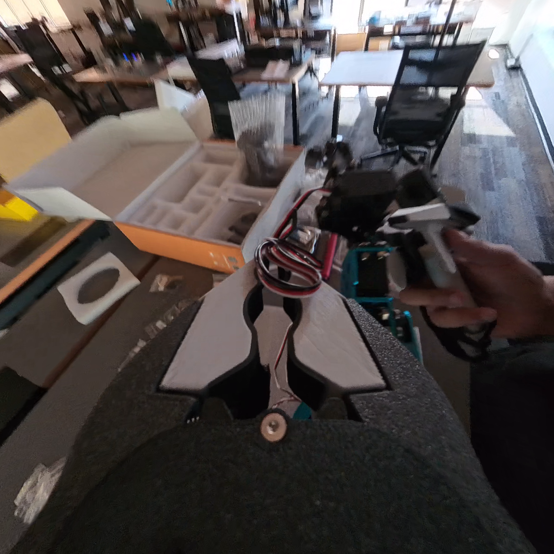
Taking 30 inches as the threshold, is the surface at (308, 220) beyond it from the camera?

No.

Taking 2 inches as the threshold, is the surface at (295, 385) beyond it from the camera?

Yes.

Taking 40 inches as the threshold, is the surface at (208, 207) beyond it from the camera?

No.

